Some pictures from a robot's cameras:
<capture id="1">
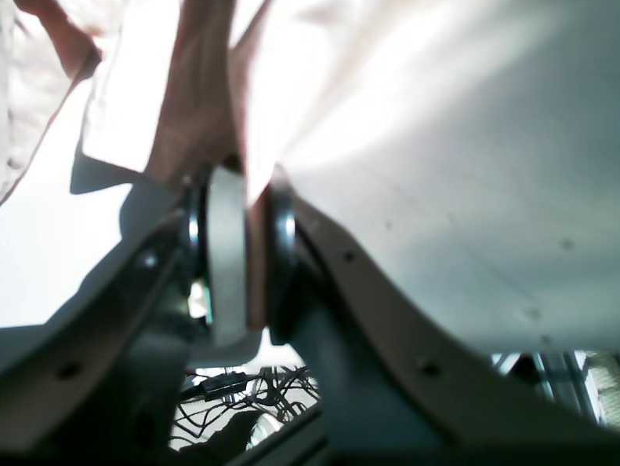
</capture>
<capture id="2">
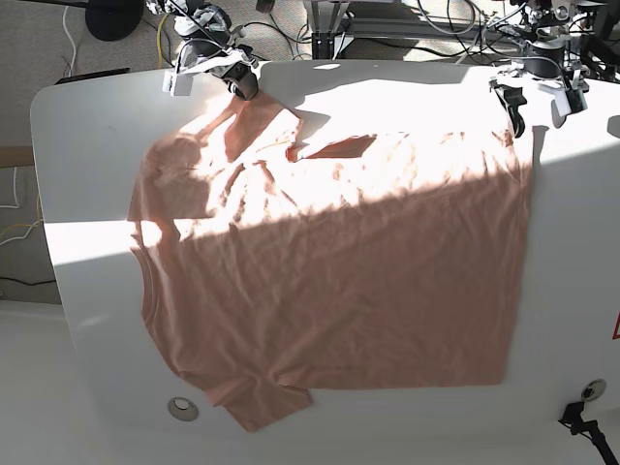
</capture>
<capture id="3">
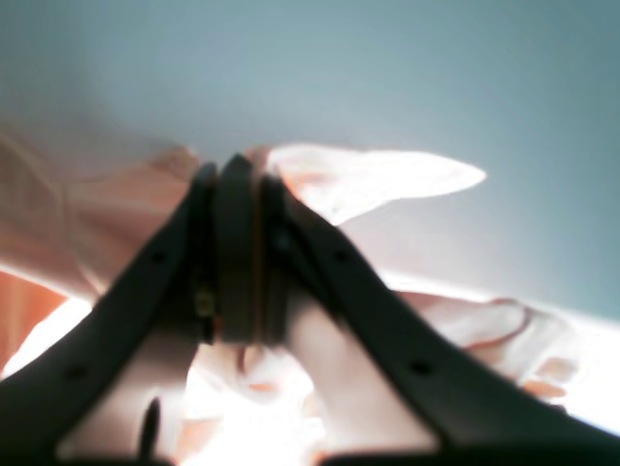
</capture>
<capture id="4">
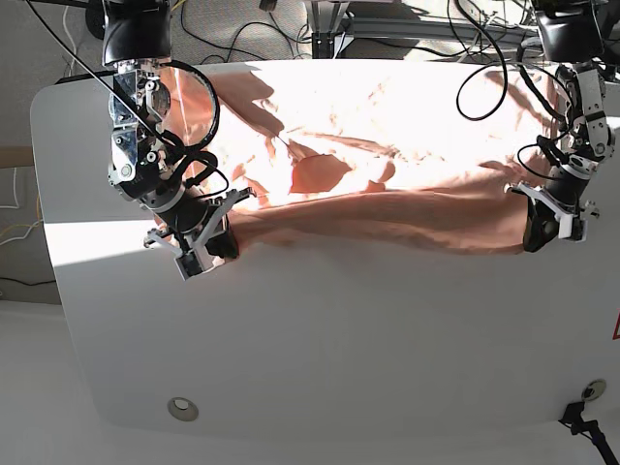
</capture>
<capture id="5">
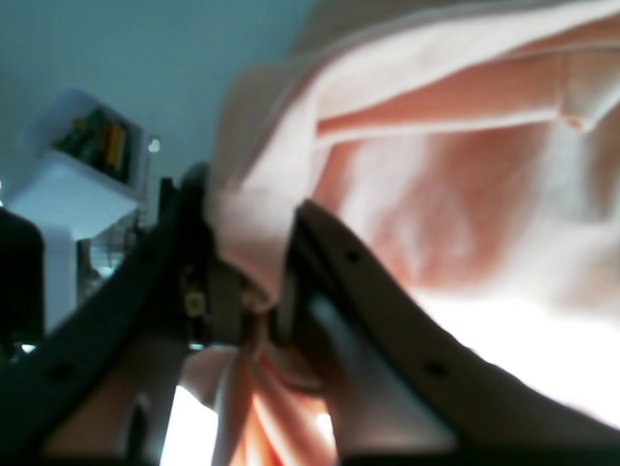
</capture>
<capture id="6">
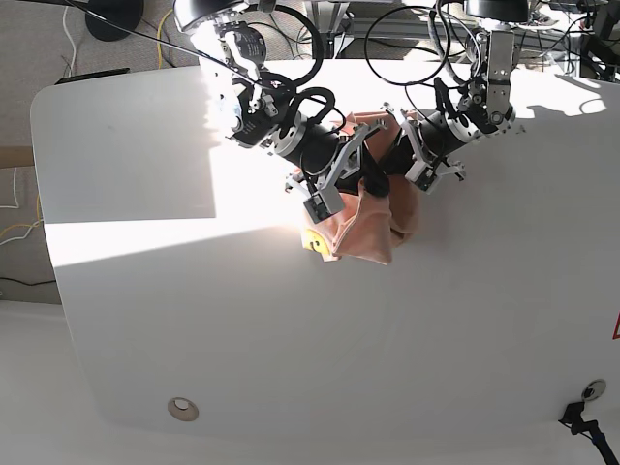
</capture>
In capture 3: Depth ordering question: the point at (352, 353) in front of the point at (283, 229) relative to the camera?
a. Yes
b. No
a
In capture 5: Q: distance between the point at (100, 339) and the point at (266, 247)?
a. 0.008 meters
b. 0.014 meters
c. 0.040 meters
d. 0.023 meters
c
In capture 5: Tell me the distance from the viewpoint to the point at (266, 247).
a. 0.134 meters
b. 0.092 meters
b
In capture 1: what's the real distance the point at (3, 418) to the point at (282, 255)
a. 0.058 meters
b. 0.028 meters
a
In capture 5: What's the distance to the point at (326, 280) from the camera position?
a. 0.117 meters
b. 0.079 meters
b
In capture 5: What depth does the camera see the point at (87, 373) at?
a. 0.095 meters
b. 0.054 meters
b
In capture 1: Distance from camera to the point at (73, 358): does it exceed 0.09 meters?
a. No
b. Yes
a
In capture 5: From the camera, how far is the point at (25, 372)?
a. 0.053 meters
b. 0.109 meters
a
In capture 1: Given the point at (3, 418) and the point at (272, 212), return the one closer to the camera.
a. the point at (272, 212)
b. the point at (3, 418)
b
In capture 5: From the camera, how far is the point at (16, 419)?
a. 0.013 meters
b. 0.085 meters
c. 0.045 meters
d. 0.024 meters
c
